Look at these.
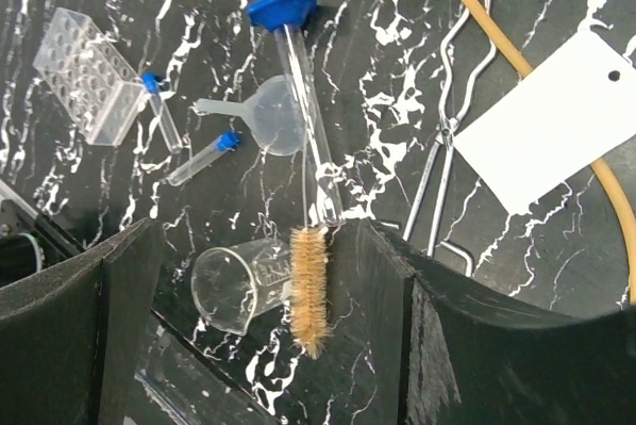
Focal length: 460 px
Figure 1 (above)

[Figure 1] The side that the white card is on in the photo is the right.
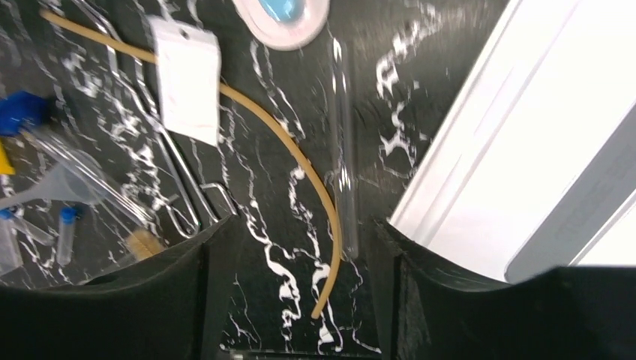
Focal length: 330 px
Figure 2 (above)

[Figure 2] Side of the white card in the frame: left.
